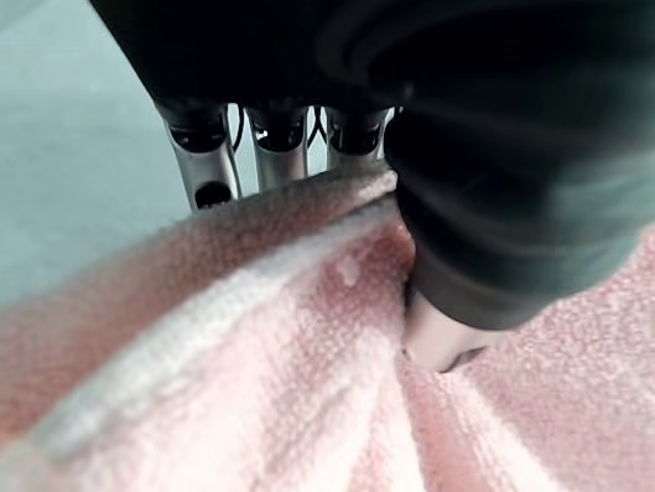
<question>please estimate depth for the spot at column 164, row 429</question>
<answer>10.9 centimetres</answer>
<question>What distance separates the spot at column 499, row 218 from the camera?</question>
<answer>6.6 centimetres</answer>
<question>How far is the spot at column 43, row 353 from me, looking through this camera?</question>
<answer>12.3 centimetres</answer>
<question>What's the depth to the spot at column 104, row 382?</question>
<answer>11.3 centimetres</answer>
<question>please estimate depth for the spot at column 594, row 252</question>
<answer>7.1 centimetres</answer>
